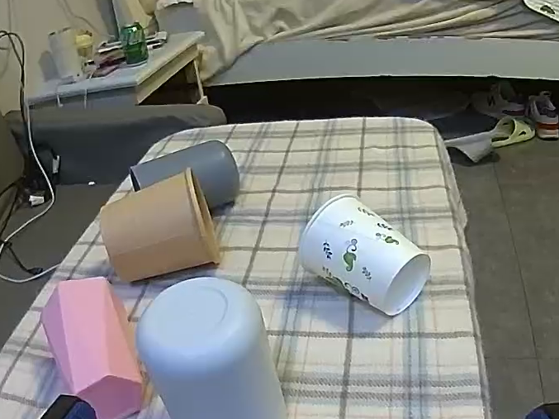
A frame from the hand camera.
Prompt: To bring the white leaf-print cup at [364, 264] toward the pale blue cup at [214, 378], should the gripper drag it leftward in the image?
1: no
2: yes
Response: 2

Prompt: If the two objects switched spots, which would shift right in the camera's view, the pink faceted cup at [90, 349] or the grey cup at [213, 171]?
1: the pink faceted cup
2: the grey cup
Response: 1

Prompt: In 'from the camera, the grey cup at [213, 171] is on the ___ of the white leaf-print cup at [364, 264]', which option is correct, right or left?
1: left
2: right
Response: 1

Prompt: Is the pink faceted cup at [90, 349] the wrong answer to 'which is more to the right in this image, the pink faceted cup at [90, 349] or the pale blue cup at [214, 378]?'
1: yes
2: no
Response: 1

